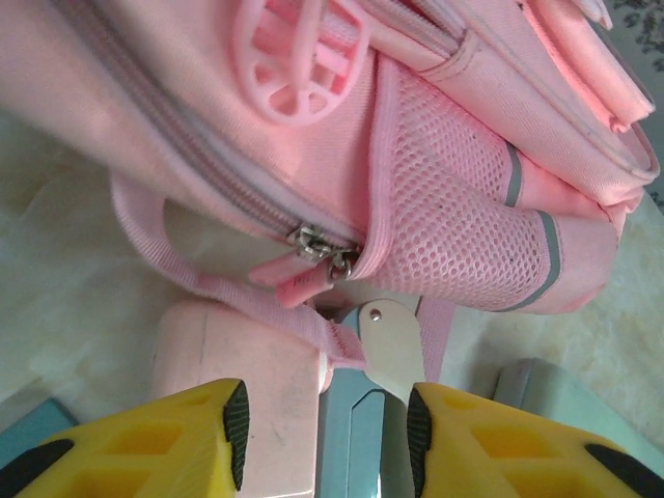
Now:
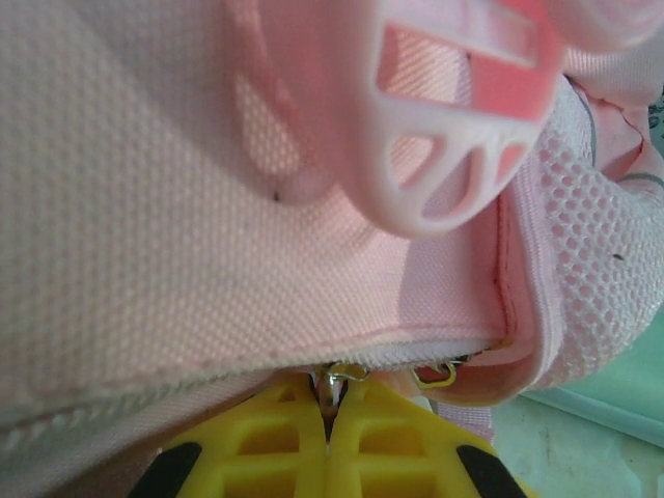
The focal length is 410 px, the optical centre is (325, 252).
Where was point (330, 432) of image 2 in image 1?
on the gripper
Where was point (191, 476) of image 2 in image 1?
on the gripper
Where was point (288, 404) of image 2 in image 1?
on the gripper
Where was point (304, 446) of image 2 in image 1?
on the gripper
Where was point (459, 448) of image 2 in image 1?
on the gripper
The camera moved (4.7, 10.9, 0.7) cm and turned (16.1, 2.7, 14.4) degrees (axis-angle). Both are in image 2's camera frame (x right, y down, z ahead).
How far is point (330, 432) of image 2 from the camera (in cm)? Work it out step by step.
Match in image 1: it moves with the camera, so can't triangulate
Depth by eye ≈ 7.0 cm
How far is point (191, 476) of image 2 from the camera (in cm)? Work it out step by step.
Match in image 1: it moves with the camera, so can't triangulate
Depth by eye ≈ 5.6 cm
